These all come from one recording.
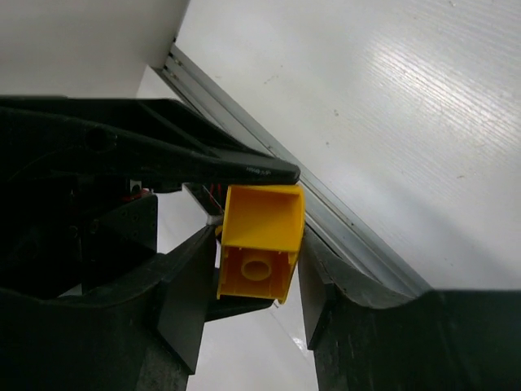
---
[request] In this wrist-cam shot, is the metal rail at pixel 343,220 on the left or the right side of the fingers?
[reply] right
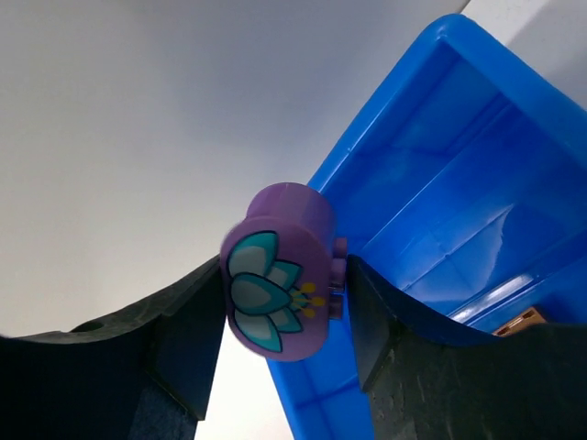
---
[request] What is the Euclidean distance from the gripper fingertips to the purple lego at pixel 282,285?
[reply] 2.7 cm
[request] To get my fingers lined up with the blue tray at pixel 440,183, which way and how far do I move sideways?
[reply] right 9.0 cm
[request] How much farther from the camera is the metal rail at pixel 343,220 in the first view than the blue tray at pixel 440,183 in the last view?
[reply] 19.6 cm
